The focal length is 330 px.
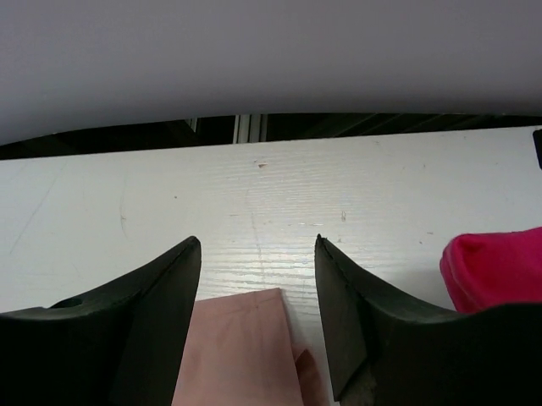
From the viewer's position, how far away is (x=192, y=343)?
9.91 inches

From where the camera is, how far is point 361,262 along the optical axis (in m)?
0.24

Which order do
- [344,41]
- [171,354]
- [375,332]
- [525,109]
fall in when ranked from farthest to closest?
1. [525,109]
2. [344,41]
3. [171,354]
4. [375,332]

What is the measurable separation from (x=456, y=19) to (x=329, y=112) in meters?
0.12

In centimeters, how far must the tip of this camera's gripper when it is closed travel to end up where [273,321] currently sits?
11.6

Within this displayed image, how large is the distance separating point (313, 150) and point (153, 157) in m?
0.15

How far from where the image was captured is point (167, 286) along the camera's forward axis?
0.331ft

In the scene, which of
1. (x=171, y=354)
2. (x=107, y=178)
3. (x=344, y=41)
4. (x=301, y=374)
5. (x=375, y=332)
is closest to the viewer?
(x=375, y=332)

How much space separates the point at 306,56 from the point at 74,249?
256mm

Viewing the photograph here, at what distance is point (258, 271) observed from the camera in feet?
0.85

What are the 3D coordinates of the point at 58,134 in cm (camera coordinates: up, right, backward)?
(8.1, -23.5, -36.3)

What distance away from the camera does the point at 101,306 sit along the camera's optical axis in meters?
0.07

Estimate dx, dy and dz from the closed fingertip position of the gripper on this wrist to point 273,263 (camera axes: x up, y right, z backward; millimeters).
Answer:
(-26, 8, -108)

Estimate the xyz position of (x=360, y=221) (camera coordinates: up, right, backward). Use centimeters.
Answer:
(-1.0, 6.8, -25.3)

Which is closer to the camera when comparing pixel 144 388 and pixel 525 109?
pixel 144 388

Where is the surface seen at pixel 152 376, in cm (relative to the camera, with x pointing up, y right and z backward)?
(-4.6, -3.2, -9.0)

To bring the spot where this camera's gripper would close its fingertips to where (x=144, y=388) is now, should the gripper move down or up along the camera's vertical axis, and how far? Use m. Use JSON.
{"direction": "down", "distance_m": 0.030}

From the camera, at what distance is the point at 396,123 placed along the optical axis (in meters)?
0.28

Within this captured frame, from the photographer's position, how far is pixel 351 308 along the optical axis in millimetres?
83

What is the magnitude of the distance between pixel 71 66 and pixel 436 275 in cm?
30.3

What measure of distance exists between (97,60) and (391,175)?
0.761 ft

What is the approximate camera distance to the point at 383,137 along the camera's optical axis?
0.27 m

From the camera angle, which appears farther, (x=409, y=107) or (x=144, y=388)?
(x=409, y=107)

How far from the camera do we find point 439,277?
23.1 cm

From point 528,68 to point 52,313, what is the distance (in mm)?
273

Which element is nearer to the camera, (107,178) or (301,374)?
(301,374)

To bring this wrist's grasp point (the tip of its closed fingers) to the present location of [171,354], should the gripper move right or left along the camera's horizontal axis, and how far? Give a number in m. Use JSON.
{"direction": "left", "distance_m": 0.026}
